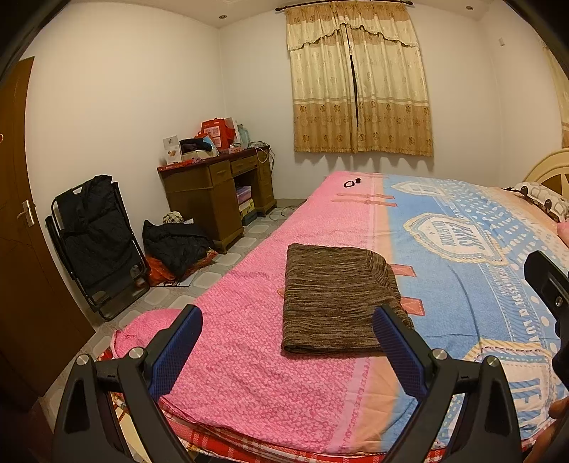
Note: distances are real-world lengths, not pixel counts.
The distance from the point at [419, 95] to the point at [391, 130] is 53 centimetres.
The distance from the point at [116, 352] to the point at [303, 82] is 251 centimetres.
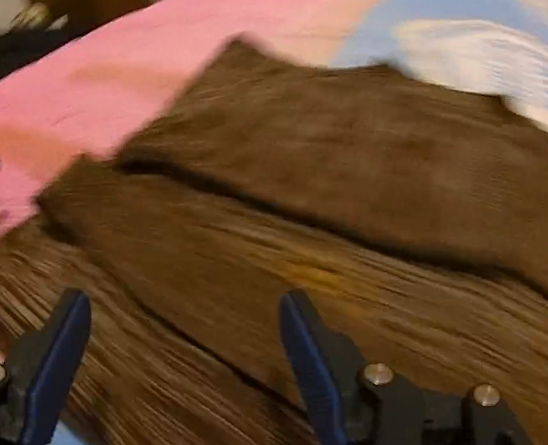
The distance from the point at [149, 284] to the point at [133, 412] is 6 centimetres.
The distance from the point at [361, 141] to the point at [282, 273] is 12 centimetres.
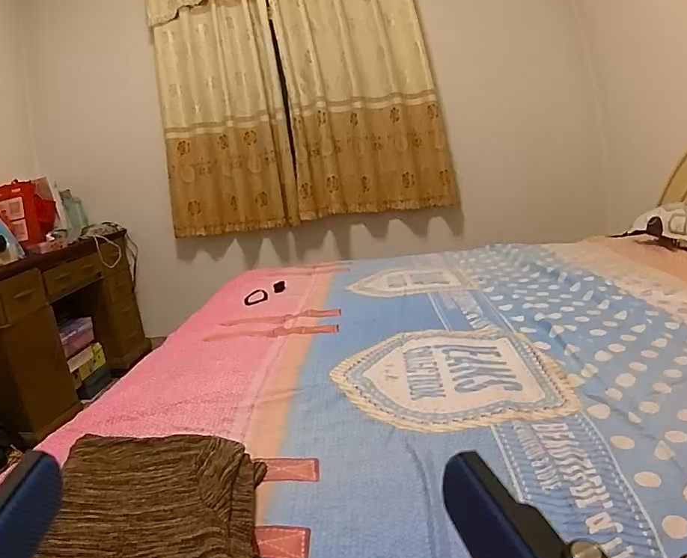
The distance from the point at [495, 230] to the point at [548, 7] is 136 centimetres.
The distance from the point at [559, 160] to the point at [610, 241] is 89 centimetres.
